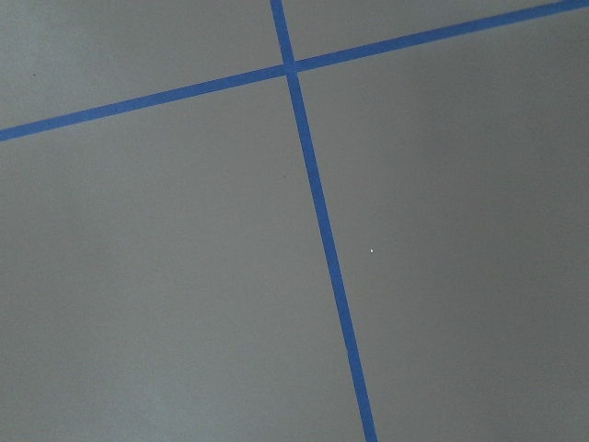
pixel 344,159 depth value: 15 in
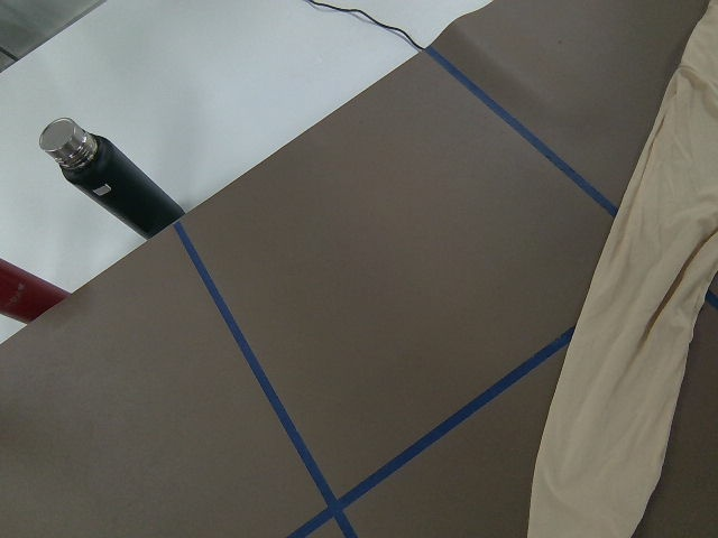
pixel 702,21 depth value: 24 in
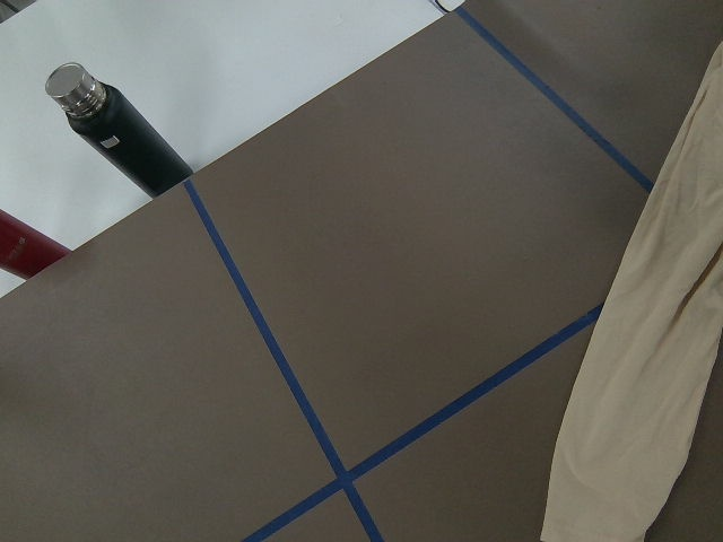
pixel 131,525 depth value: 20 in
